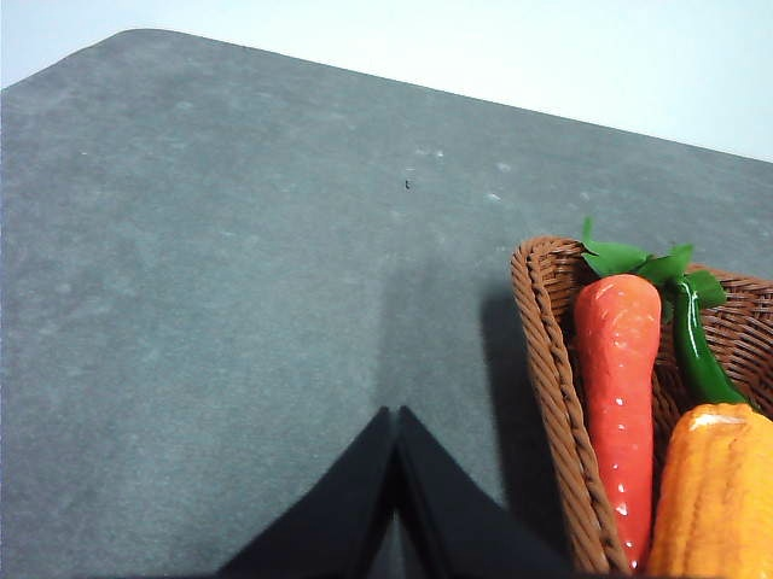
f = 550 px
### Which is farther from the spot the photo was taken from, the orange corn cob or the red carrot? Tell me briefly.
the red carrot

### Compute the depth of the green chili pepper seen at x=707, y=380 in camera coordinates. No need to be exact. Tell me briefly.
Depth: 11 inches.

